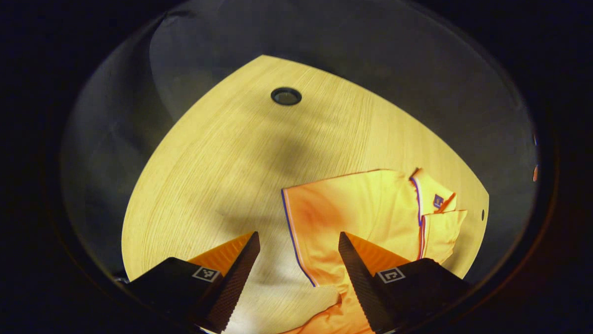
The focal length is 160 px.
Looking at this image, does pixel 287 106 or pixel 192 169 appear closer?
pixel 192 169

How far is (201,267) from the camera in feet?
0.219

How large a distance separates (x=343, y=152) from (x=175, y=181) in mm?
256

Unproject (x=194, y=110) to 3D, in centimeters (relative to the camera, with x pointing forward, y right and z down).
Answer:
(22.8, -18.5, -11.7)

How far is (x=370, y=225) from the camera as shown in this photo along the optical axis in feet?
0.616

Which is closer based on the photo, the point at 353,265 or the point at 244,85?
the point at 353,265

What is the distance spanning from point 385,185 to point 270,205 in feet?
0.578

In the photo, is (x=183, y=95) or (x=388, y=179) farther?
(x=183, y=95)

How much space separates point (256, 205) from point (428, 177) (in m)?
0.311

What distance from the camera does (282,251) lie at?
165 mm

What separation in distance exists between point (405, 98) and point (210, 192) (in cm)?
43.1

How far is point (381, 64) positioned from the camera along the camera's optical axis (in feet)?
0.741

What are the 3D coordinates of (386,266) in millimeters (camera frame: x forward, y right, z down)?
(74, 60, 76)

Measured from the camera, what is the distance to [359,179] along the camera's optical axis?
21.7 cm

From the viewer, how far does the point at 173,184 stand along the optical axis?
17.5cm

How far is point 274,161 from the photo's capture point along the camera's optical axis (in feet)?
0.697

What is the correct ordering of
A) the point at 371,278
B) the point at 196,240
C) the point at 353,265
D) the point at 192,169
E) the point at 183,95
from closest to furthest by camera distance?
1. the point at 371,278
2. the point at 353,265
3. the point at 196,240
4. the point at 192,169
5. the point at 183,95

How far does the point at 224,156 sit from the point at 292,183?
0.338 ft

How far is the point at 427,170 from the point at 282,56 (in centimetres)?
46.5

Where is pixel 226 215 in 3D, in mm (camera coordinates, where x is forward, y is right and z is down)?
(174, -87, 67)

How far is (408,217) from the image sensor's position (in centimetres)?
19.7

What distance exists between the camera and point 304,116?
0.253m

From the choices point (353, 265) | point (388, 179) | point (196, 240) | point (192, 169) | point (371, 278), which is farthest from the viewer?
point (388, 179)
